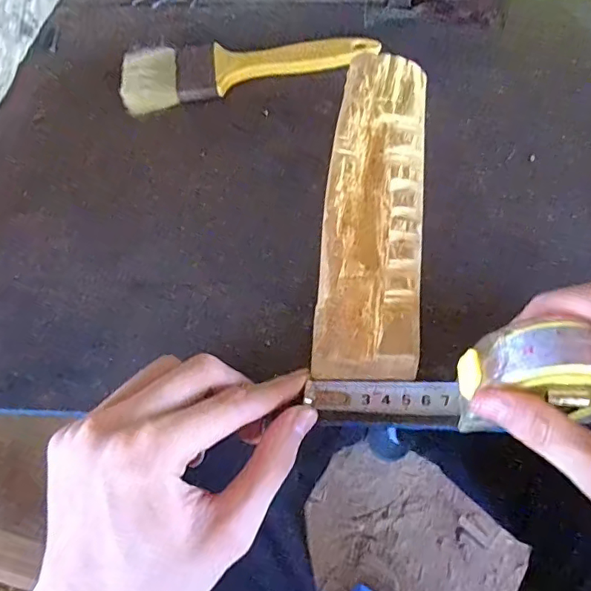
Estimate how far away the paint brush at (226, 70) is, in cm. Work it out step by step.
Edges: (122, 100), (378, 40)
Actual size across the line of sight: about 18.6 cm
Apparent size = sqrt((378 - 122)^2 + (100 - 40)^2) = 263 px
Focal length: about 530 px
Depth = focal length * actual size / apparent size = 530 * 18.6 / 263 = 37.5 cm
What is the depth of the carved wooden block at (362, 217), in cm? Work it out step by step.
Edges: (374, 54), (364, 380)
Actual size across the line of sight: about 18.3 cm
Apparent size = sqrt((374 - 364)^2 + (380 - 54)^2) = 326 px
Depth = focal length * actual size / apparent size = 530 * 18.3 / 326 = 29.8 cm
